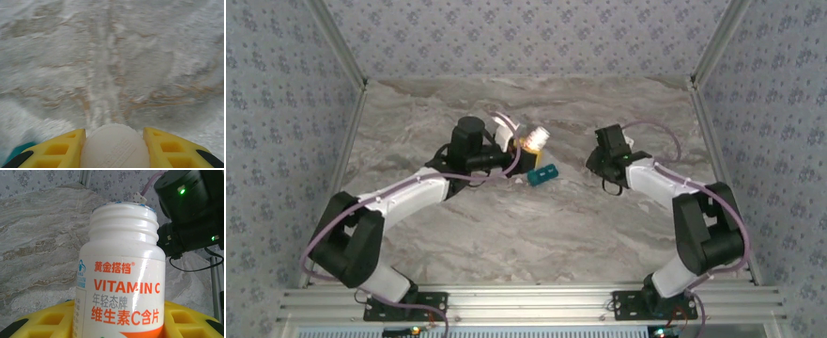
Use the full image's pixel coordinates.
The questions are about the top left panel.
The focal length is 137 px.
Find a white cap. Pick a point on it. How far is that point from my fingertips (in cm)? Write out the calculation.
Where the fingertips would meet: at (113, 135), depth ≈ 9.3 cm
White cap: at (113, 148), depth ≈ 8.0 cm
Ahead = object depth − fingertip depth = 8.0 − 9.3 = -1.3 cm
Right of the fingertips ≈ 0.0 cm
Down from the fingertips ≈ 0.3 cm
Total distance = √(ahead² + right² + down²) = √((-1.3)² + 0.0² + 0.3²) = 1.3 cm
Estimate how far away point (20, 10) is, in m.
0.201
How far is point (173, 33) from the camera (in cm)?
13.4
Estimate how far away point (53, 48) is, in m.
0.178
